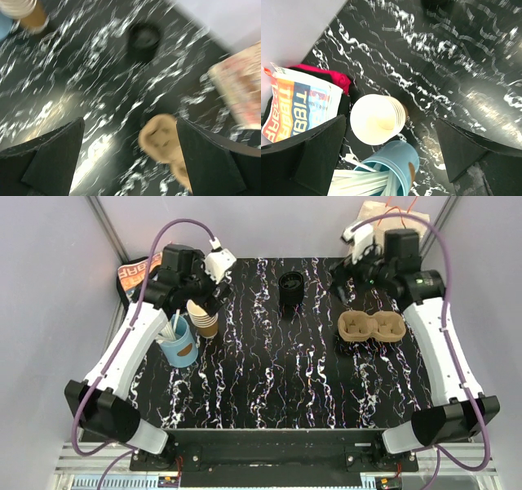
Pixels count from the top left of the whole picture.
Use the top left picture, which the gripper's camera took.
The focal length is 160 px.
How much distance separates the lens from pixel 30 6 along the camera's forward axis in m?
0.38

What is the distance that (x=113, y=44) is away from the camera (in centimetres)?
49.0

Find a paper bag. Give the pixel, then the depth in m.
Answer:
(240, 90), 0.420 m

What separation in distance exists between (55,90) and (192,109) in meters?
0.41

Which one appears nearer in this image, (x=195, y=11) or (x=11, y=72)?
(x=11, y=72)

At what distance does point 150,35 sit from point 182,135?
0.35 m

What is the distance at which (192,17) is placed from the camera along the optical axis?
0.53m

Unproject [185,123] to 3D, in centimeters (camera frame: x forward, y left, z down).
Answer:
(12.8, -4.3, 1.9)

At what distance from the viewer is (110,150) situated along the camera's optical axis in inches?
17.40

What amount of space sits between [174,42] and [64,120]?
0.41 meters

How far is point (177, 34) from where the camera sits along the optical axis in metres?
0.52

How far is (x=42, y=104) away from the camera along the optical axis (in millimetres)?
445

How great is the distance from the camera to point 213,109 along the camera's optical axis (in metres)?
0.49

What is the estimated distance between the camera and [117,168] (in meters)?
0.44

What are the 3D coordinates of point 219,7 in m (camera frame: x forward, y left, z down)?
(0.442, -0.245, -0.259)

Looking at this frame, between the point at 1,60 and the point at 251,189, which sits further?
the point at 1,60

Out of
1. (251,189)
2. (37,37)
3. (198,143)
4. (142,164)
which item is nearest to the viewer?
(251,189)

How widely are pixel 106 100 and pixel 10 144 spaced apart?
0.28 m
